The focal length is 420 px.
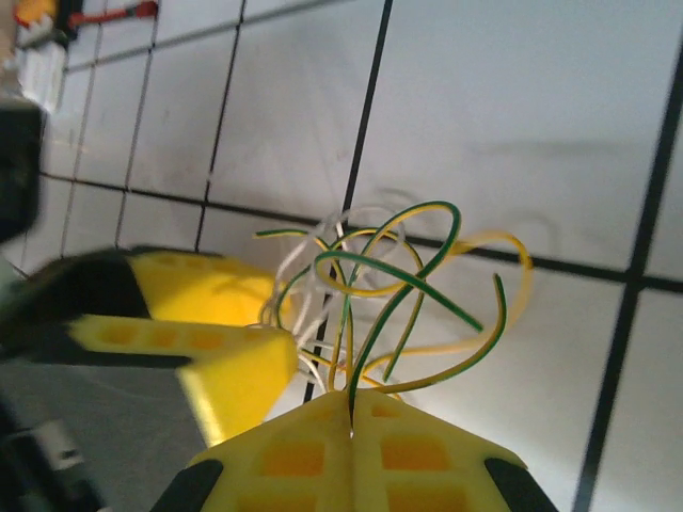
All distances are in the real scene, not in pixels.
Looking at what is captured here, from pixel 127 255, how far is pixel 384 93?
121 mm

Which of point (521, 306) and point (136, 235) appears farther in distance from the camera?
point (136, 235)

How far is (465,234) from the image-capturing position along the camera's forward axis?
0.456 ft

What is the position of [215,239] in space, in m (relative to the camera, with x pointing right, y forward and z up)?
(-0.067, 0.224, 0.011)

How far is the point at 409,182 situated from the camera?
0.154m

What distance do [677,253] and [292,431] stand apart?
0.103 meters

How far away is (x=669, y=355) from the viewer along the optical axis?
10.4cm

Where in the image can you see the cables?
(406,280)

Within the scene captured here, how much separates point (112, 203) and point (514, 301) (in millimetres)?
288

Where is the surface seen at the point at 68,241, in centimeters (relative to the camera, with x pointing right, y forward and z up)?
(-23.0, 35.2, 1.6)

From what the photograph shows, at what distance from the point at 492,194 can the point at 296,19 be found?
0.134 metres

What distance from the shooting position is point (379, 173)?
163 mm

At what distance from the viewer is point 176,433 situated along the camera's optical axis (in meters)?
0.109

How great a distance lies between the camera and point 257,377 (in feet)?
0.402

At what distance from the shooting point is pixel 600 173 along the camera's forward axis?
4.58 inches

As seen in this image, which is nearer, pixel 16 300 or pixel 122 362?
pixel 122 362

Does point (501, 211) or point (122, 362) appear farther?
point (501, 211)

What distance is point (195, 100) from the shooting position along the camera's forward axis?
0.816 ft
